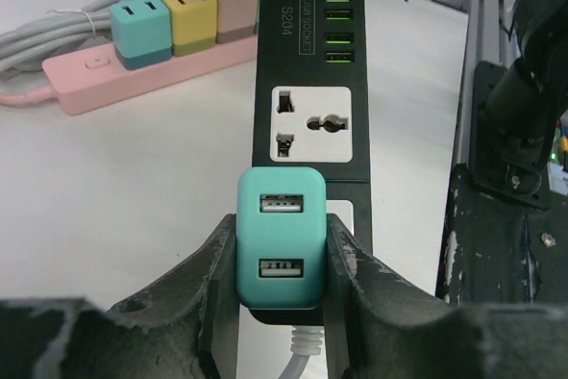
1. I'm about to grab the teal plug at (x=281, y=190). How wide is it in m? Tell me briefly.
Just about 0.024 m.
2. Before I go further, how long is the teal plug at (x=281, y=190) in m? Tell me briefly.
Best guess, 0.039 m.
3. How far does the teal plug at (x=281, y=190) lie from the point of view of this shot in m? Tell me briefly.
Approximately 0.117 m.
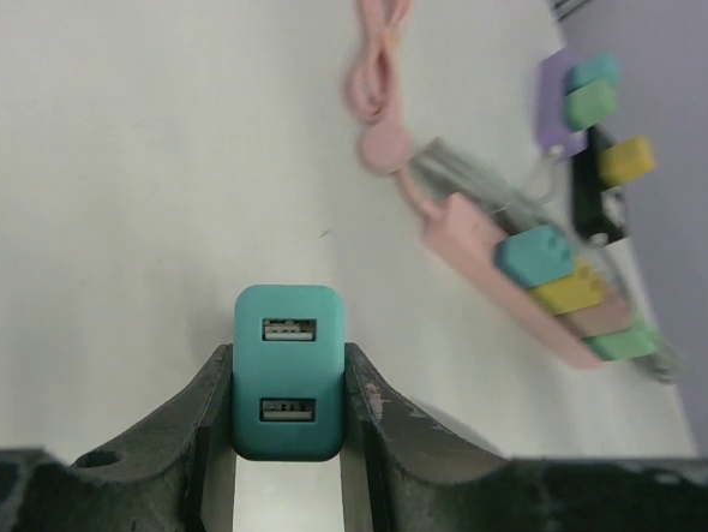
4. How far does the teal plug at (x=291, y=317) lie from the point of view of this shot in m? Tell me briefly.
Approximately 0.116 m.
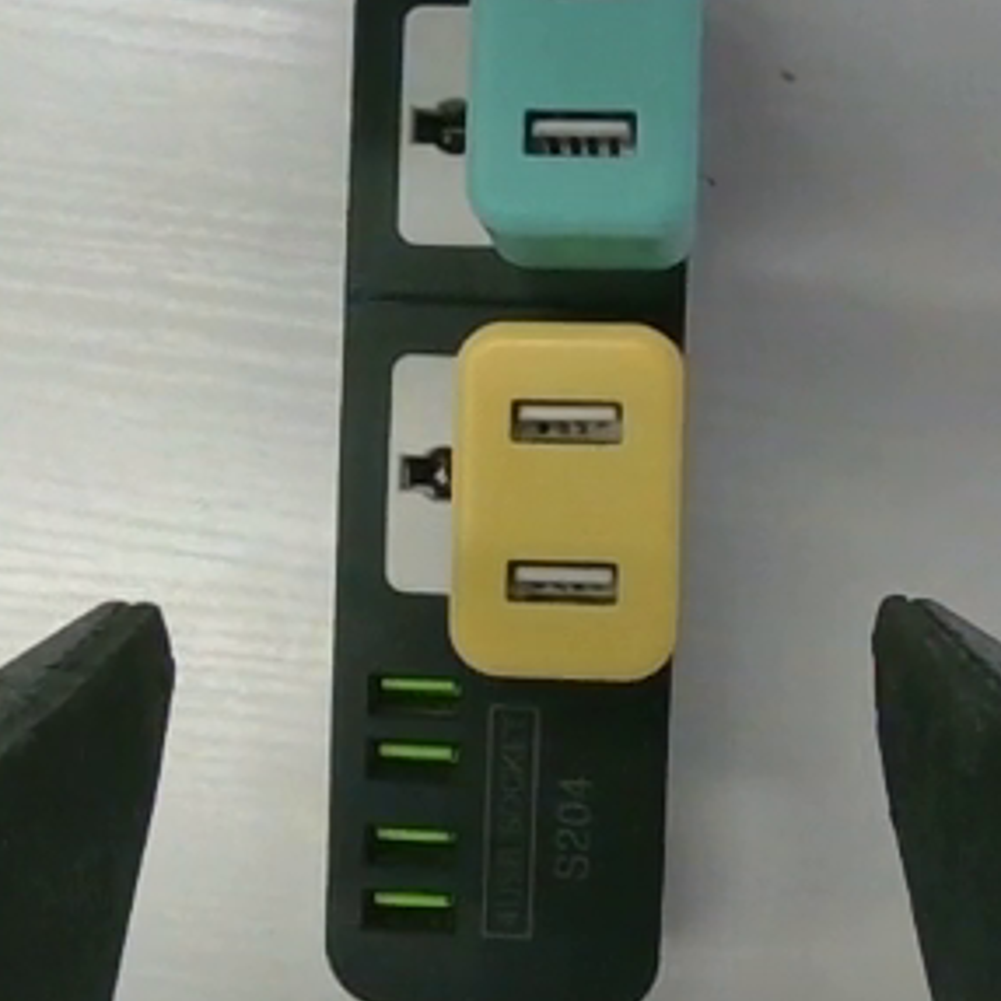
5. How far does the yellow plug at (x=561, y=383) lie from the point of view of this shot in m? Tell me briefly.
Approximately 0.169 m.
